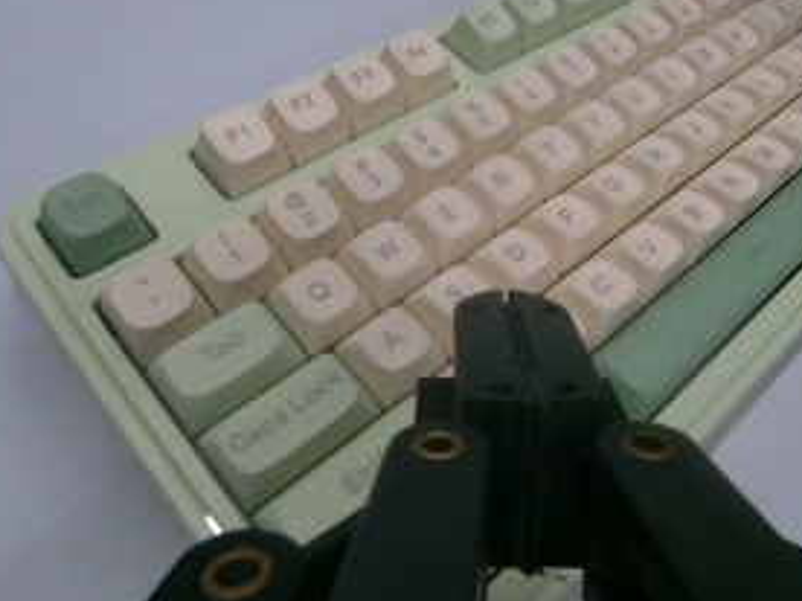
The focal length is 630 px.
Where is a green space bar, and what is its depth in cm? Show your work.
Position in the image: (672, 338)
Opposite edges: (712, 250), (763, 301)
Size in pixels = sqrt((763 - 712)**2 + (301 - 250)**2) = 72 px
Physical size ~ 1.7 cm
Depth = focal length * physical size / size in pixels = 630 * 1.7 / 72 = 14.9 cm
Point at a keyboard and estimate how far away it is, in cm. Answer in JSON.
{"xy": [649, 143], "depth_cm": 17.6}
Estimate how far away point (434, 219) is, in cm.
15.1
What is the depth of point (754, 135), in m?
0.19
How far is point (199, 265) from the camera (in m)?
0.13
